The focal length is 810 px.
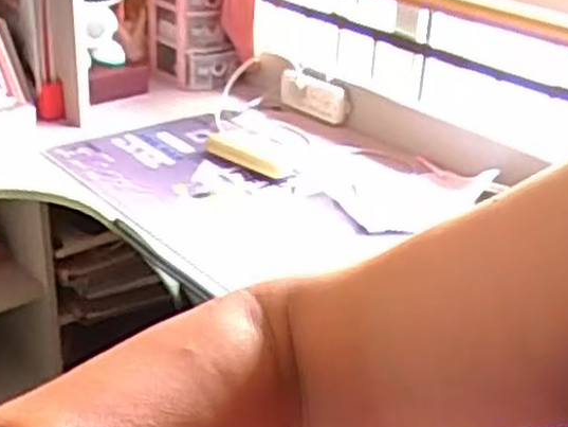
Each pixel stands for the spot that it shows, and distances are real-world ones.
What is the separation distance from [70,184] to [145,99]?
0.475m

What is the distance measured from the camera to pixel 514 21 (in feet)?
5.032

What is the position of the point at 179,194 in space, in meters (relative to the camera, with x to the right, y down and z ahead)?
(-0.179, -0.032, 1.395)

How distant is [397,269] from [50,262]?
1246mm

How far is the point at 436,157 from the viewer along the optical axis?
165.7 cm

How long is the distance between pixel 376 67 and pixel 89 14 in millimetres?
596

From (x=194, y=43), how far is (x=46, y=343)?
75.1cm

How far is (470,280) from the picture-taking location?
29.6 centimetres

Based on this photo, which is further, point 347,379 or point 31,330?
point 31,330

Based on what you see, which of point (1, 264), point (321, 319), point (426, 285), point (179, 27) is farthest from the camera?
point (179, 27)

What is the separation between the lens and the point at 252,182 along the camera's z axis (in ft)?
4.681

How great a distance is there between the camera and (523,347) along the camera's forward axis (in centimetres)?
29.7

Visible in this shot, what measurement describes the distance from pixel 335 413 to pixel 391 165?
123.7 cm

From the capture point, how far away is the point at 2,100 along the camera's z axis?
1.528 m

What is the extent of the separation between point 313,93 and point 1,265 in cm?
73.1

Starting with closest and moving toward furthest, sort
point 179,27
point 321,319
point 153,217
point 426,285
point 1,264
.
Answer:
1. point 426,285
2. point 321,319
3. point 153,217
4. point 1,264
5. point 179,27

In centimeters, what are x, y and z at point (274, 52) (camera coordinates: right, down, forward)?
(-2.1, -35.8, 181.6)

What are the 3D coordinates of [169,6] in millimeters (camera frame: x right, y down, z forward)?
(-252, -456, 1809)

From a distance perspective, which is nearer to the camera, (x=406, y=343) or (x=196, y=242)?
(x=406, y=343)

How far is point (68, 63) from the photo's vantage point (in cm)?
157.6

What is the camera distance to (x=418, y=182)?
1.493 meters

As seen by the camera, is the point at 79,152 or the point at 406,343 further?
the point at 79,152

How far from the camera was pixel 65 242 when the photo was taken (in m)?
1.494
